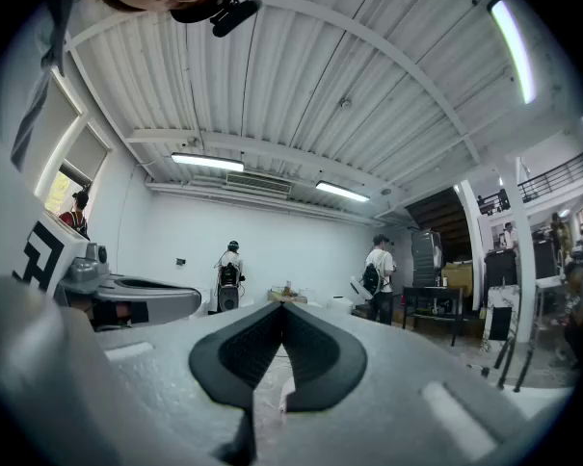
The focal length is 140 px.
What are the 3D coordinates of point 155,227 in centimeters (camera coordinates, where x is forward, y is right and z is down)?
(245.0, -294.0, -10.8)

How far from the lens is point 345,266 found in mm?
3629

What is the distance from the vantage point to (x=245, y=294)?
109.17 inches

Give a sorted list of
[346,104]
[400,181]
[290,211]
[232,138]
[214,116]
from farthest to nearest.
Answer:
[290,211]
[400,181]
[232,138]
[214,116]
[346,104]

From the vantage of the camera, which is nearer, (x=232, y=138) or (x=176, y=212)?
(x=232, y=138)

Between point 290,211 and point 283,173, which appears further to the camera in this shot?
point 290,211

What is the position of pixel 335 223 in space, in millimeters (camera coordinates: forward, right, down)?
(3823, 1186, -243)

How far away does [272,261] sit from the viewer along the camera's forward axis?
122.28 inches

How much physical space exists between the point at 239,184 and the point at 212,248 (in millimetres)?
1437

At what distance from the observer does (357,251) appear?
3.850 metres

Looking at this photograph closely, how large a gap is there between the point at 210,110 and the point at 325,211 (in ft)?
9.228

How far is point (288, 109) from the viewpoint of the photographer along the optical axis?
1.375 metres

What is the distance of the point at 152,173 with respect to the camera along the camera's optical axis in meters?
2.134

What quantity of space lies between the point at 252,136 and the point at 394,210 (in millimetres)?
3492

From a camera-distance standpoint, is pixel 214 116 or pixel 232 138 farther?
pixel 232 138

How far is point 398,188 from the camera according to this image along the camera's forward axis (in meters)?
2.660

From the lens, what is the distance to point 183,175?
2591 mm

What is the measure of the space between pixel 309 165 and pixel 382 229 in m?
3.633

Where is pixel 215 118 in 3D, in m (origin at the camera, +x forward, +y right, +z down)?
(1.455, -0.970, -1.481)

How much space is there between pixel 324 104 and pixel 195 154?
5.990 feet

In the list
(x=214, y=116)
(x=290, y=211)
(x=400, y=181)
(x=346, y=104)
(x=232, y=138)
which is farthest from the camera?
(x=290, y=211)

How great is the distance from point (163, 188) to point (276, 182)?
238.4 cm

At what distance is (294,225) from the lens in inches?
135.09
